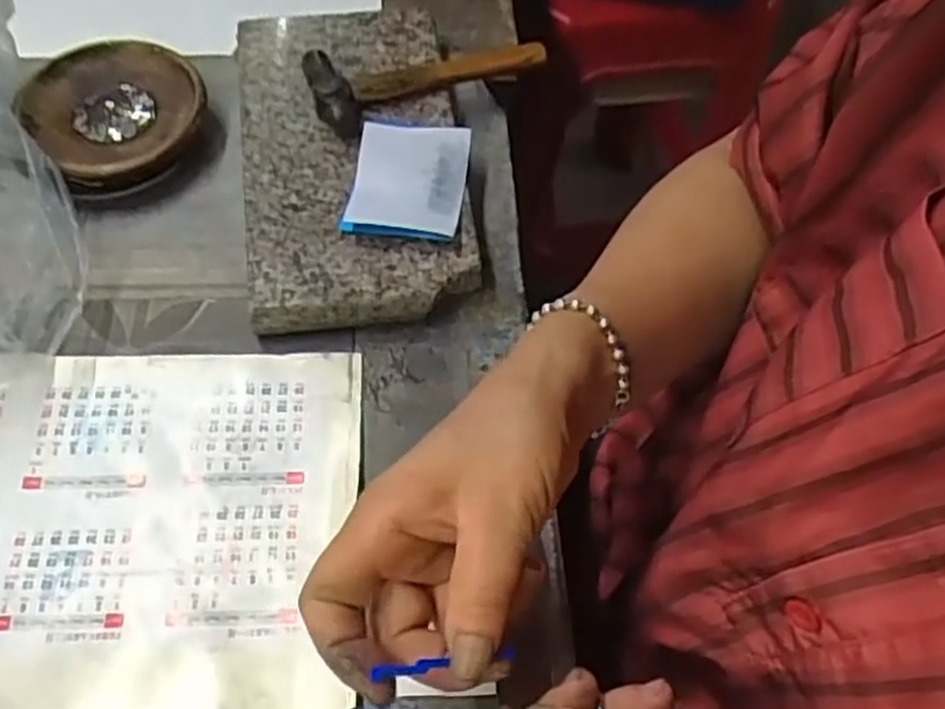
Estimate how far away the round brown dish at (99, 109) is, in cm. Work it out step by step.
Opposite edges: (14, 110), (207, 110)
Physical span across the view ≈ 12.2 cm
Span in pixels = 207 - 14 = 193 px
Focal length ≈ 780 px
Depth = focal length × physical span / span in pixels = 780 × 12.2 / 193 = 49.3 cm
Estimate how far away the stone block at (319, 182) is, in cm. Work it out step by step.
Opposite edges: (357, 12), (357, 328)
Physical span across the view ≈ 19.6 cm
Span in pixels = 328 - 12 = 316 px
Depth = focal length × physical span / span in pixels = 780 × 19.6 / 316 = 48.4 cm
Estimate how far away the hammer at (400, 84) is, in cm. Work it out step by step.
Opposite edges: (301, 65), (547, 57)
Physical span across the view ≈ 15.7 cm
Span in pixels = √((547 - 301)² + (65 - 57)²) = 246 px
Depth = focal length × physical span / span in pixels = 780 × 15.7 / 246 = 49.8 cm
